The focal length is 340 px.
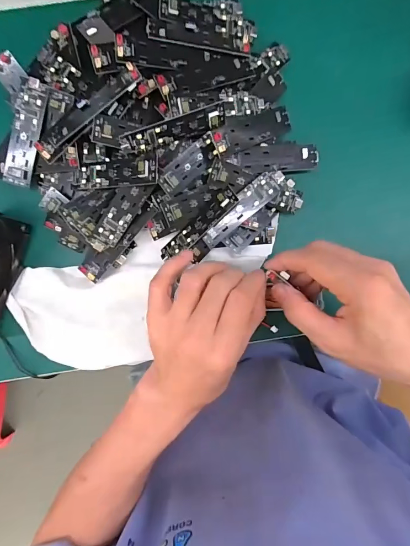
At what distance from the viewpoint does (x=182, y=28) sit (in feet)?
1.04

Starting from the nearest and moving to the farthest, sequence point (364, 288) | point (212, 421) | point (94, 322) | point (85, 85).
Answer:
point (364, 288), point (85, 85), point (94, 322), point (212, 421)

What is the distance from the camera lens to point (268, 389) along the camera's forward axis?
0.40 m

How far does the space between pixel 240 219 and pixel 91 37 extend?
20.9 centimetres

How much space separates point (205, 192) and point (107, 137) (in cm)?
9.6

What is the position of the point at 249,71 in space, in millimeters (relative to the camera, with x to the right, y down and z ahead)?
(41, -184, 327)

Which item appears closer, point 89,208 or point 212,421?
point 89,208

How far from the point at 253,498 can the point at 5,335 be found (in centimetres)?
28.0

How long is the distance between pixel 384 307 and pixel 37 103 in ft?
1.08

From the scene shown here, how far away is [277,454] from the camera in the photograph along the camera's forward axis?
0.31 meters

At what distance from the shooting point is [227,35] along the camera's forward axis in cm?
32.8

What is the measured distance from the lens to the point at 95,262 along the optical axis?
32.5cm

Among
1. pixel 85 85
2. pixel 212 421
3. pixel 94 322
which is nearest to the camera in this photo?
pixel 85 85

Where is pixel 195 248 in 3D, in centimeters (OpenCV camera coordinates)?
(-0.9, -2.2, 32.8)

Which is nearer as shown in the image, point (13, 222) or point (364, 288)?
point (364, 288)

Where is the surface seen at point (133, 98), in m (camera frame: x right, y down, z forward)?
(-0.063, -0.153, 0.317)

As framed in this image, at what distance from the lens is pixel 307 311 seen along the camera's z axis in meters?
0.26

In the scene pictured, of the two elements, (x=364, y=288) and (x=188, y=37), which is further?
(x=188, y=37)

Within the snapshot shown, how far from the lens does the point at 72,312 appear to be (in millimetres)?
340

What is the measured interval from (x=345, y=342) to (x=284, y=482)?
13.1cm

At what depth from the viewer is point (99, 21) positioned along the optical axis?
327 mm

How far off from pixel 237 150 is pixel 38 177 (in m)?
0.19

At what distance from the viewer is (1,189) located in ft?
1.13
